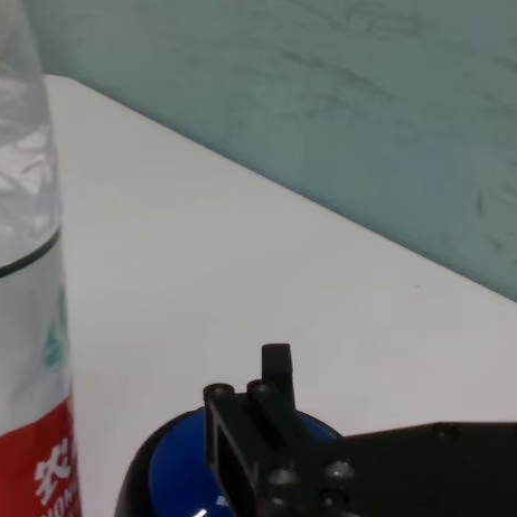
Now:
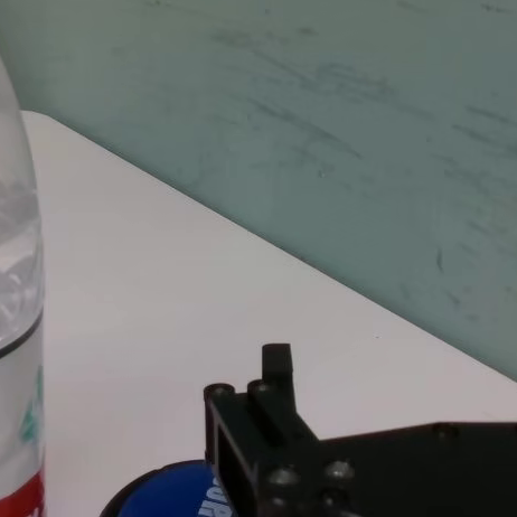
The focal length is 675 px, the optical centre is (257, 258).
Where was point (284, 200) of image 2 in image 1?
[315, 151]
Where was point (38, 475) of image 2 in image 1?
[65, 403]
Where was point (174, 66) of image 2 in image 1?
[197, 18]
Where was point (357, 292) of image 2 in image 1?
[392, 243]
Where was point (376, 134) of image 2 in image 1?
[411, 74]
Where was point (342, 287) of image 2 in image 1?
[377, 237]
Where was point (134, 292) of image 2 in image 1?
[164, 246]
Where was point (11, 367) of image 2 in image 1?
[29, 283]
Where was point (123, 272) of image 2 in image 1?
[152, 227]
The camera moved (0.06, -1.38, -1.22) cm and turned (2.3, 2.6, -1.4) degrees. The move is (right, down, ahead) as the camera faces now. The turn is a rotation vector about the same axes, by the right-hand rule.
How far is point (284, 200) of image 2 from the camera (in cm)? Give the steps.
In image 1: (315, 151)
Lens distortion: small
Without the rotation = (315, 151) rotated by (-2.3, -2.6, 1.4) degrees = (286, 180)
Parallax in y = 180 − 200 = -20 px
Pixels from centre = 180 − 258 = -78 px
Depth = (focal length × move down − pixels from centre × move ahead) / parallax = (675 × (-1.38) − (-78) × (-1.22)) / (-20) = (-931.5 − 95.16) / (-20) = -1026.66 / (-20) = 51.3 cm
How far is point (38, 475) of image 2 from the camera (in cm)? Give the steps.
In image 1: (65, 403)
Lens distortion: small
Without the rotation = (65, 403) rotated by (-2.3, -2.6, 1.4) degrees = (26, 429)
Parallax in y = 429 − 475 = -46 px
Pixels from centre = 429 − 258 = 171 px
Depth = (focal length × move down − pixels from centre × move ahead) / parallax = (675 × (-1.38) − 171 × (-1.22)) / (-46) = (-931.5 − (-208.62)) / (-46) = -722.88 / (-46) = 15.7 cm
